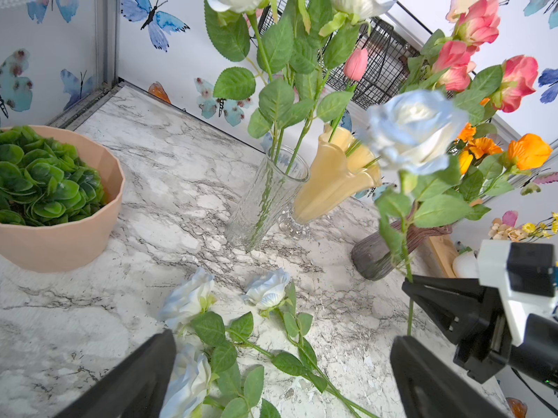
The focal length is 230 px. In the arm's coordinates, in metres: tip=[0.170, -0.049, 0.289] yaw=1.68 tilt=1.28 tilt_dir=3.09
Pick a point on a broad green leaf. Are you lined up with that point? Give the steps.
Broad green leaf: pixel (235, 83)
Where the gripper would land, going straight down: (172, 411)
Gap right in the image ≈ -0.051 m (as if seen from straight overhead; perspective puts the point's pixel right of the landing spot)
Gap up in the image ≈ 0.252 m
Image right, in the arm's axes = (cos(yaw), sin(yaw)) = (cos(1.68), sin(1.68)) = (-0.109, 0.994)
Image up, in the arm's axes = (-sin(yaw), cos(yaw)) = (-0.994, -0.109)
Move = gap right · image right + gap up · image up = -0.051 · (-0.109, 0.994) + 0.252 · (-0.994, -0.109) = (-0.245, -0.078) m
Goal = tip + move = (0.170, -0.049) + (-0.245, -0.078) = (-0.075, -0.127) m
Length of the move = √((-0.245)² + (-0.078)²) = 0.257 m
Lined up (within 0.02 m)? 0.257 ≥ 0.02, so no
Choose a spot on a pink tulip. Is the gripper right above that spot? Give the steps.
Pink tulip: pixel (356, 63)
Where the gripper would land, going straight down: (172, 411)
Gap right in the image ≈ 0.109 m
Gap up in the image ≈ 0.396 m
Image right, in the arm's axes = (cos(yaw), sin(yaw)) = (cos(1.68), sin(1.68)) = (-0.109, 0.994)
Image up, in the arm's axes = (-sin(yaw), cos(yaw)) = (-0.994, -0.109)
Move = gap right · image right + gap up · image up = 0.109 · (-0.109, 0.994) + 0.396 · (-0.994, -0.109) = (-0.406, 0.065) m
Goal = tip + move = (0.170, -0.049) + (-0.406, 0.065) = (-0.236, 0.016) m
Length of the move = √((-0.406)² + 0.065²) = 0.411 m
Lined up (within 0.02 m)? 0.411 ≥ 0.02, so no
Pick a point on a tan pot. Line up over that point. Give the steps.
Tan pot: pixel (61, 247)
Where the gripper would land, going straight down: (172, 411)
Gap right in the image ≈ -0.159 m
Gap up in the image ≈ 0.123 m
Image right, in the arm's axes = (cos(yaw), sin(yaw)) = (cos(1.68), sin(1.68)) = (-0.109, 0.994)
Image up, in the arm's axes = (-sin(yaw), cos(yaw)) = (-0.994, -0.109)
Move = gap right · image right + gap up · image up = -0.159 · (-0.109, 0.994) + 0.123 · (-0.994, -0.109) = (-0.105, -0.171) m
Goal = tip + move = (0.170, -0.049) + (-0.105, -0.171) = (0.065, -0.220) m
Length of the move = √((-0.105)² + (-0.171)²) = 0.201 m
Lined up to begin with (within 0.02 m)? 0.201 ≥ 0.02, so no
